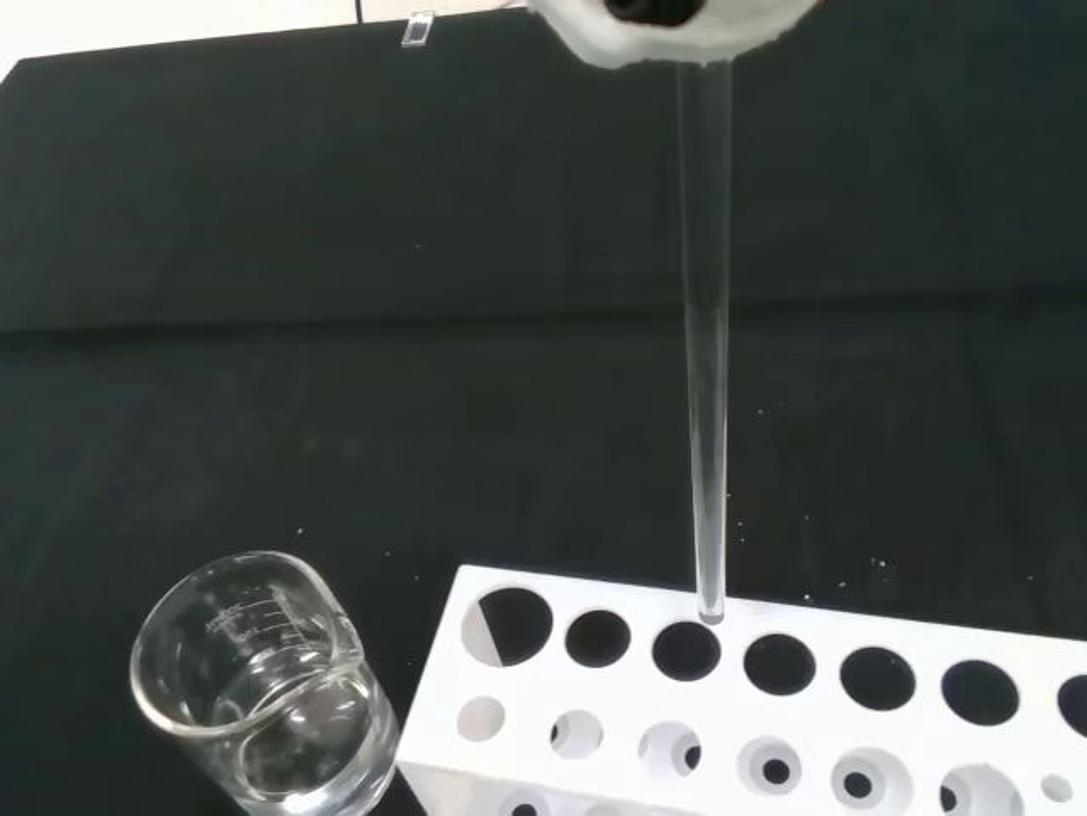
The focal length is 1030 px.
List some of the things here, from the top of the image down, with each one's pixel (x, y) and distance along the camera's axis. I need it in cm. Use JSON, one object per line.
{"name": "glass beaker", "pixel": [250, 662], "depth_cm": 40.3}
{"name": "white test tube rack", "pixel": [627, 704], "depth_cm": 32.0}

